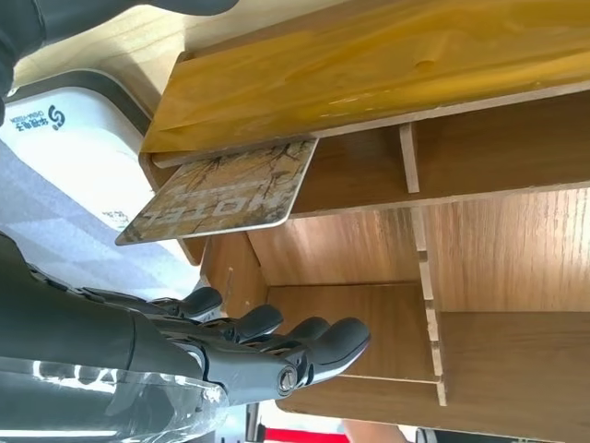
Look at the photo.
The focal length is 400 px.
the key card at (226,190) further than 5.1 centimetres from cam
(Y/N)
Y
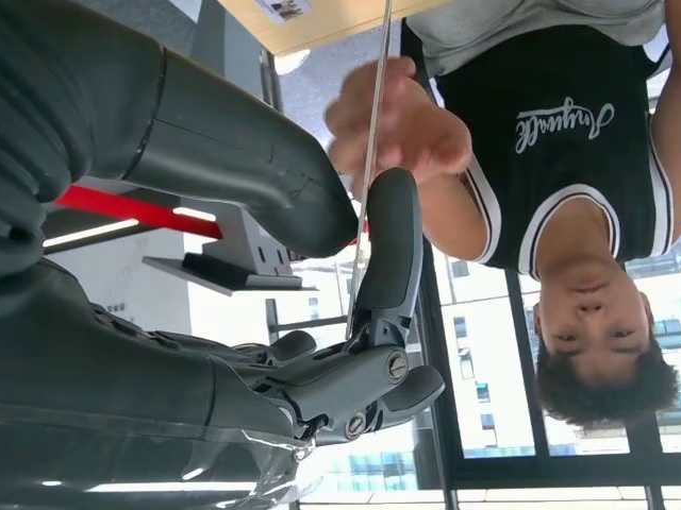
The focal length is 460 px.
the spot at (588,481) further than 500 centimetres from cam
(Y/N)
N
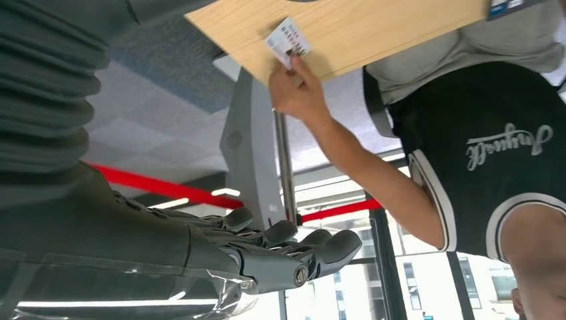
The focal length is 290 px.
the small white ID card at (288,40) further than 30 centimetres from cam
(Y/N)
Y
